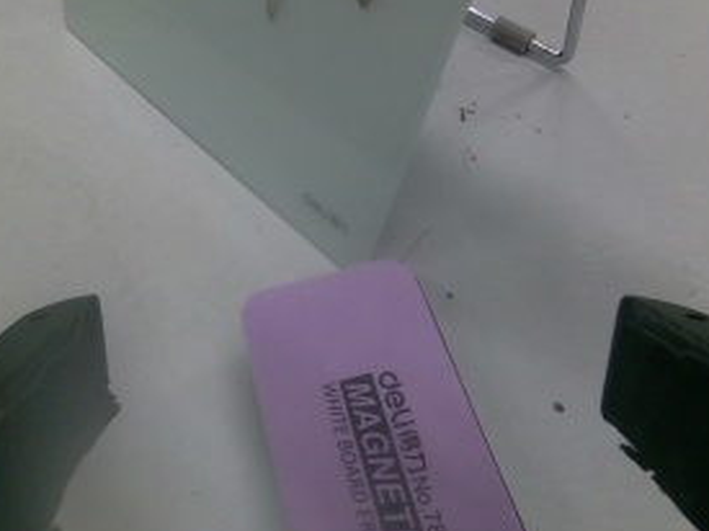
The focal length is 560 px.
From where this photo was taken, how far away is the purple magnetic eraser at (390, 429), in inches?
roughly 5.3 in

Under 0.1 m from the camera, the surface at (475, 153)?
no

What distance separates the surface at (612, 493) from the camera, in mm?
roughly 154 mm

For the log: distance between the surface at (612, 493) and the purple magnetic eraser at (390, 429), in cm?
roughly 6.7 cm

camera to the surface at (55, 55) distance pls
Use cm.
roughly 26.4 cm

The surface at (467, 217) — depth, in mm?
roughly 208 mm

